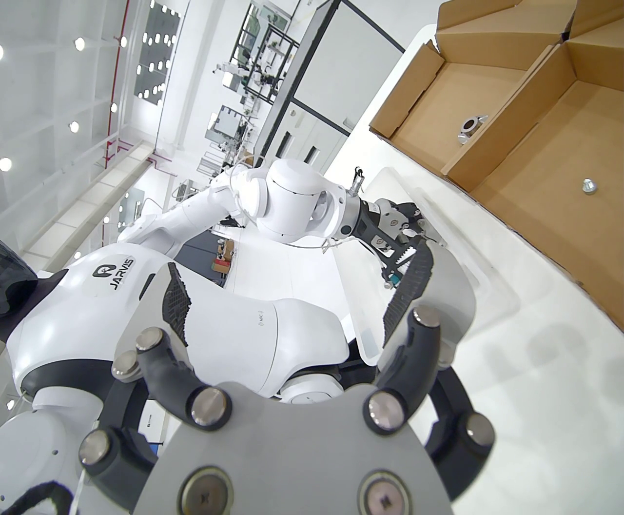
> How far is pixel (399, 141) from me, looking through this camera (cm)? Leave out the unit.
56.5
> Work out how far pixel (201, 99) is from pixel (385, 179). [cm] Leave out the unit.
630.8
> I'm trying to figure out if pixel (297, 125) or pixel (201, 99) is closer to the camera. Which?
pixel (297, 125)
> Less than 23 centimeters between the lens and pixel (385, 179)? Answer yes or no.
No
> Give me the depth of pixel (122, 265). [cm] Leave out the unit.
40.9
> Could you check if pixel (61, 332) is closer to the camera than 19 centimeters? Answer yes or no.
No
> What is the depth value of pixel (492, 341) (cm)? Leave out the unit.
28.2
